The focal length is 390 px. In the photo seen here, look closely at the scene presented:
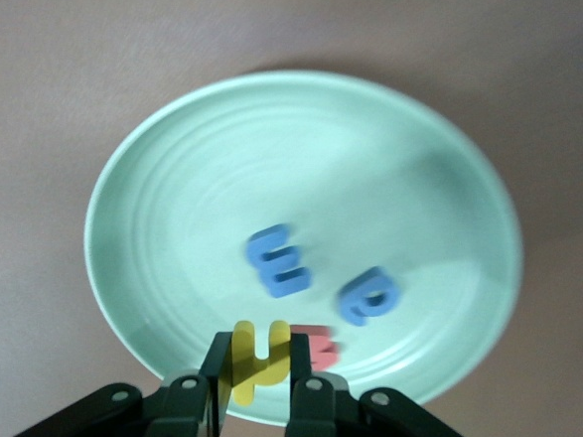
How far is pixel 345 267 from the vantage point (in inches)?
7.82

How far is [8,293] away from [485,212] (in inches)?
10.77

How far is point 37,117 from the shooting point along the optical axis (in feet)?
0.595

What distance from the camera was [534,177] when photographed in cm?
17.3

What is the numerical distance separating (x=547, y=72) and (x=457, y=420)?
216 mm

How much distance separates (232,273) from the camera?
0.207m

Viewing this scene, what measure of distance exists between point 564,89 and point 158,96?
170 mm

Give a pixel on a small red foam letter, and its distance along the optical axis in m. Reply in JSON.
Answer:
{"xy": [322, 344], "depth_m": 0.217}

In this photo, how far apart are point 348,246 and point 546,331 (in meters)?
0.124

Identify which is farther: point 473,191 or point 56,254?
point 56,254

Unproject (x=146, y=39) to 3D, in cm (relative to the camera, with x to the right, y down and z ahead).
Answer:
(-6.1, -7.6, 16.1)

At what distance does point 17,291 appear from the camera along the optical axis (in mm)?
235

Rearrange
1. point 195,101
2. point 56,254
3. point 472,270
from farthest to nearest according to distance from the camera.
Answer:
point 56,254 > point 472,270 > point 195,101

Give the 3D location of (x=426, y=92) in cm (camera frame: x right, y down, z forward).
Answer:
(5.6, -5.2, 16.1)

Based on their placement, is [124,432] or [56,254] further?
[56,254]

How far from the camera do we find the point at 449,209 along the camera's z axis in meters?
0.174

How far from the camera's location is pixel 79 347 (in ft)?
0.833

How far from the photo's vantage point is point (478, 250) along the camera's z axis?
175 mm
